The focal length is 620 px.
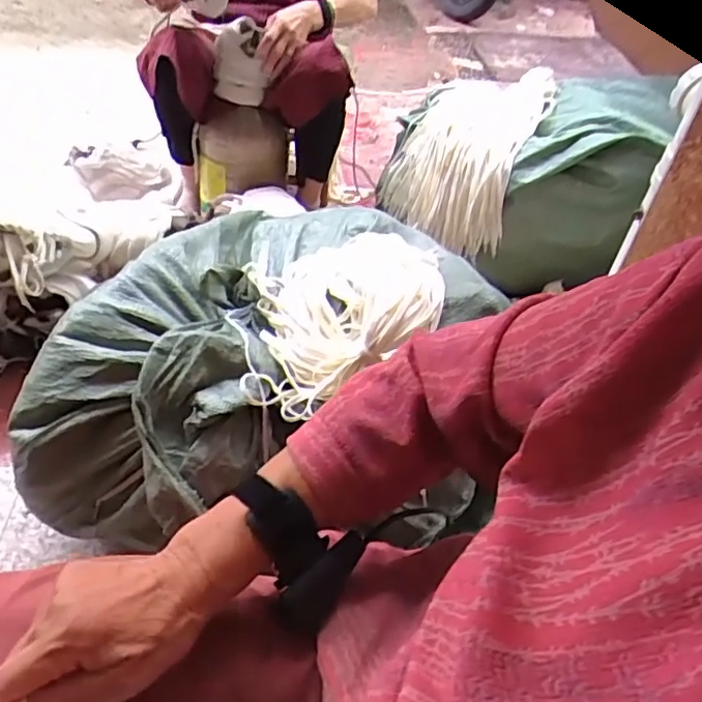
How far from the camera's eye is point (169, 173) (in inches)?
67.70

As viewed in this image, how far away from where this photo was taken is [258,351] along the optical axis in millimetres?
745

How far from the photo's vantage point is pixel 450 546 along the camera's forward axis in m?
0.466

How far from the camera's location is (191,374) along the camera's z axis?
2.382 ft

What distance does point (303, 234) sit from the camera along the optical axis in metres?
0.989

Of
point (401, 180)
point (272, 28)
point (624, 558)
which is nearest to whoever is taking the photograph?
point (624, 558)

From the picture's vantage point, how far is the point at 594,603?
0.240m

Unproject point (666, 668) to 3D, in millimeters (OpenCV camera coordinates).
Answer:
(105, 106, 208)

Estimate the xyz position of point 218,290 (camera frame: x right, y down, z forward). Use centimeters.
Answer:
(-17.2, -7.9, 81.4)

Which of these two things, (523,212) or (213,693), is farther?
(523,212)

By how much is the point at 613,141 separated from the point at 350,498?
1099 millimetres

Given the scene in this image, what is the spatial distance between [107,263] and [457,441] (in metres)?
0.992

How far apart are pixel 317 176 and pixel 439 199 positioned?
12.44 inches

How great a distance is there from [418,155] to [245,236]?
53.8 centimetres

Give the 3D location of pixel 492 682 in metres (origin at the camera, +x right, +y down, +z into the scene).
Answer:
(0.054, 0.127, 0.239)

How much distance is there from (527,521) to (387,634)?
0.160 meters

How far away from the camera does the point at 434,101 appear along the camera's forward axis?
57.13 inches

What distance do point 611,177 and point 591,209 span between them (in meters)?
0.073

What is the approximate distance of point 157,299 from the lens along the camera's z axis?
78.6cm

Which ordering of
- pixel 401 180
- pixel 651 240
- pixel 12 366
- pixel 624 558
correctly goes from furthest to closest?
pixel 401 180
pixel 12 366
pixel 651 240
pixel 624 558

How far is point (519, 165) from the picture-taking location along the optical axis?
1252 mm

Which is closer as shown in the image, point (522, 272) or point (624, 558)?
point (624, 558)

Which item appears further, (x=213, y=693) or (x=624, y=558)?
(x=213, y=693)
